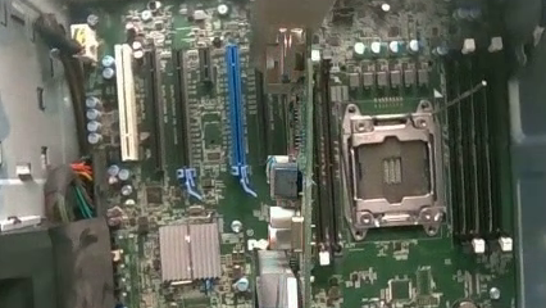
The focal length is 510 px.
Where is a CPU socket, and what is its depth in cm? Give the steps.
Pixel: (391, 153)
Endpoints: (390, 116), (396, 226)
Span in the image = √((396 - 390)² + (226 - 116)²) = 110 px
Real span ≈ 8.3 cm
Distance = focal length × real span / span in the image = 510 × 8.3 / 110 = 38.5 cm
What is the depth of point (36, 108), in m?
0.321
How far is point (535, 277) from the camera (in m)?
0.361
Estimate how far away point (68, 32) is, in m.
0.380
